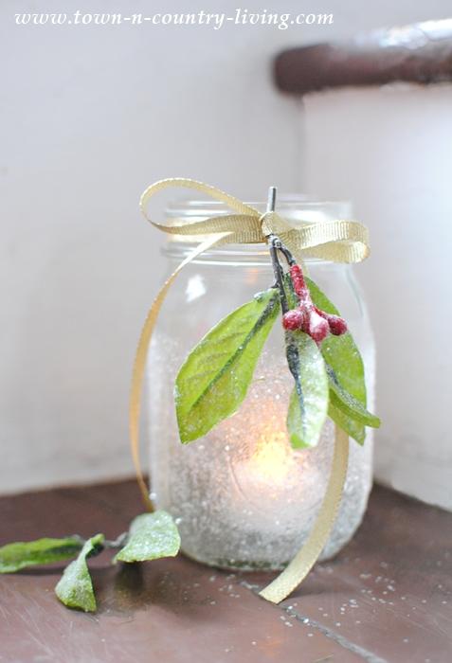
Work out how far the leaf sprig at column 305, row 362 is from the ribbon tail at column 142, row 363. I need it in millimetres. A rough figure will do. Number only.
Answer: 99
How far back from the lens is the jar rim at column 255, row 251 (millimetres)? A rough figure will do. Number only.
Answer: 516
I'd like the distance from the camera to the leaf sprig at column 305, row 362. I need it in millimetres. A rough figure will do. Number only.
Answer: 460
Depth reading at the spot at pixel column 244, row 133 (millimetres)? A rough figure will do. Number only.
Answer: 635
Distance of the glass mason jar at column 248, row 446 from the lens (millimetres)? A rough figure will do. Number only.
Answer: 518
